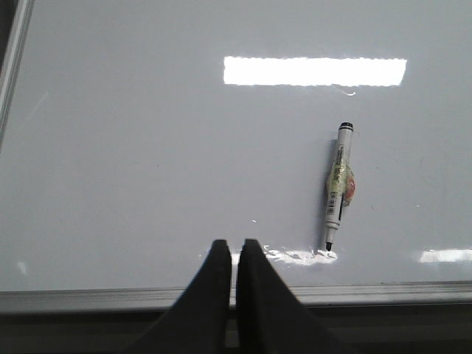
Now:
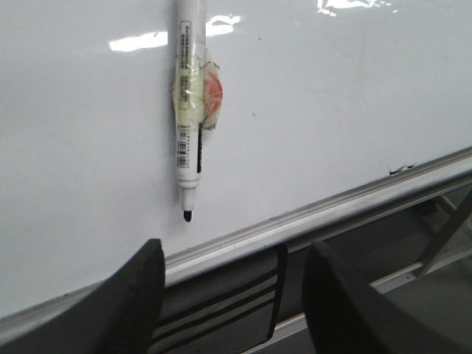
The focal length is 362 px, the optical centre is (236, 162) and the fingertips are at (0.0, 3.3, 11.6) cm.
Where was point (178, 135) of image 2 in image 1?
[329, 197]
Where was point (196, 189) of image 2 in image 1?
[336, 231]
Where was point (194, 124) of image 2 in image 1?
[340, 192]
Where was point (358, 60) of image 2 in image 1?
[441, 191]
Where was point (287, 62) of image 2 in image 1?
[394, 183]
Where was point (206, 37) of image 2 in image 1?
[350, 156]
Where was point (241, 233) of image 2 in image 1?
[360, 286]
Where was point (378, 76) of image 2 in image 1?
[457, 204]
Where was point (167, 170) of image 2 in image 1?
[316, 225]
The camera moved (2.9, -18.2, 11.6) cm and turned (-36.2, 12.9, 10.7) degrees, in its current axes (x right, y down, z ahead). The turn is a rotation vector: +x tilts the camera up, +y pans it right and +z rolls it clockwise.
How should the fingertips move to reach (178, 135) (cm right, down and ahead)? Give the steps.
Match in image 1: (329, 197)
Lens distortion: small
Corrected for the turn = (329, 197) rotated by (36.2, -12.9, -10.7) degrees = (233, -63)
Shift in y = -63 − 135 = -198 px
Pixels from centre = -63 − 162 = -225 px
Depth = (focal length × move down − pixels from centre × move ahead) ÷ shift = (362 × (-18.2) − (-225) × 11.6) ÷ (-198) = (-6588.4 − (-2610)) ÷ (-198) = -3978.4 ÷ (-198) = 20.1 cm
Right of the camera = (x − centre x) × depth ÷ focal length = (178 − 236) × 20.1 ÷ 362 = -3.2 cm
Down from the camera = (y − centre y) × depth ÷ focal length = (135 − 162) × 20.1 ÷ 362 = -1.5 cm
Offset = (right, down, depth) − fingertips = (-3.2, -1.5, 20.1) − (0.0, 3.3, 11.6) = (-3.2, -4.8, 8.5) cm
If I closed now, would that point be between the fingertips? no
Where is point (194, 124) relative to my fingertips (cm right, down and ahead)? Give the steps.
Match in image 1: (340, 192)
Lens distortion: small
Corrected for the turn = (340, 192) rotated by (36.2, -12.9, -10.7) degrees = (244, -71)
Shift in y = -71 − 124 = -195 px
Pixels from centre = -71 − 162 = -233 px
Depth = (focal length × move down − pixels from centre × move ahead) ÷ shift = (362 × (-18.2) − (-233) × 11.6) ÷ (-195) = (-6588.4 − (-2702.8)) ÷ (-195) = -3885.6 ÷ (-195) = 19.9 cm
Right of the camera = (x − centre x) × depth ÷ focal length = (194 − 236) × 19.9 ÷ 362 = -2.3 cm
Down from the camera = (y − centre y) × depth ÷ focal length = (124 − 162) × 19.9 ÷ 362 = -2.1 cm
Offset = (right, down, depth) − fingertips = (-2.3, -2.1, 19.9) − (0.0, 3.3, 11.6) = (-2.3, -5.4, 8.3) cm
If I closed now, would that point be between the fingertips? no
